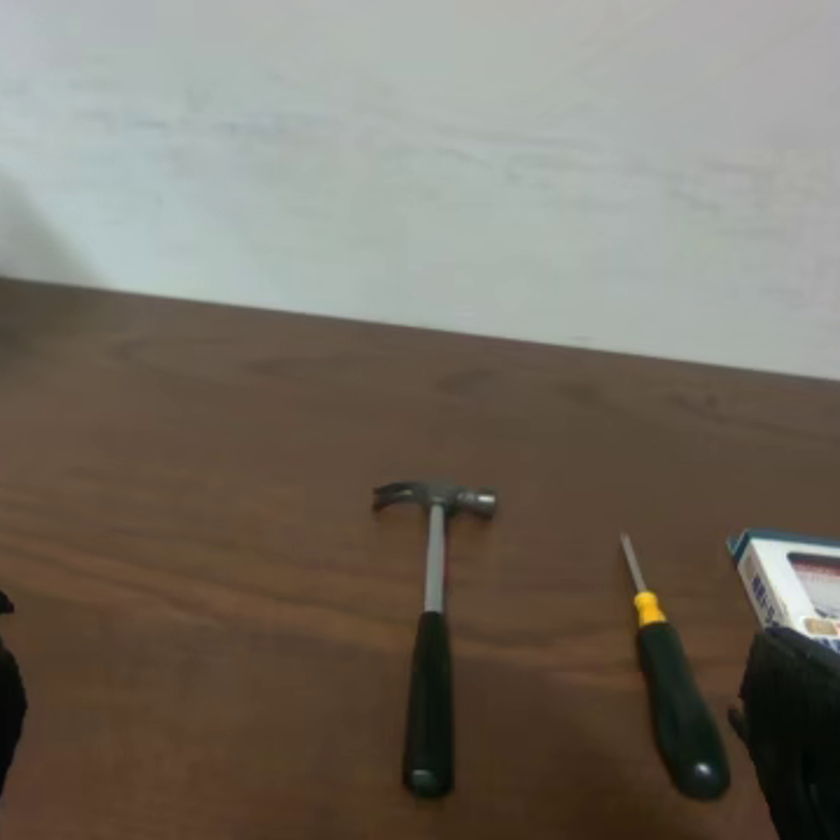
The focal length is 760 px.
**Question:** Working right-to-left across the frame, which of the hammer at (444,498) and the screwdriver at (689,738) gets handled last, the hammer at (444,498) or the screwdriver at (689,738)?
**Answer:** the hammer

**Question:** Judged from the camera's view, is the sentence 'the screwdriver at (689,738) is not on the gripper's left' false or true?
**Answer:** true

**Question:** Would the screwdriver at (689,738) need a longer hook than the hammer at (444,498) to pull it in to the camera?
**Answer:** no

